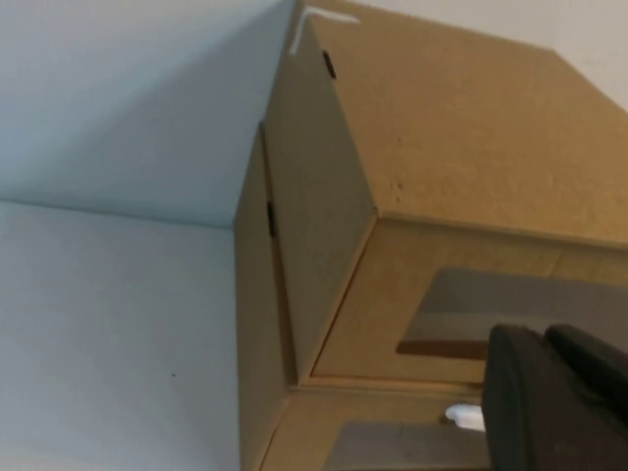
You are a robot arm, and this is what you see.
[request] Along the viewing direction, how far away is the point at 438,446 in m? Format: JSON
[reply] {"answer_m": 0.446}
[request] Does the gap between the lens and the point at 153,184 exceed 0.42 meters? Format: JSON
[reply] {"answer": true}
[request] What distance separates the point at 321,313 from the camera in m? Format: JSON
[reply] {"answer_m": 0.344}
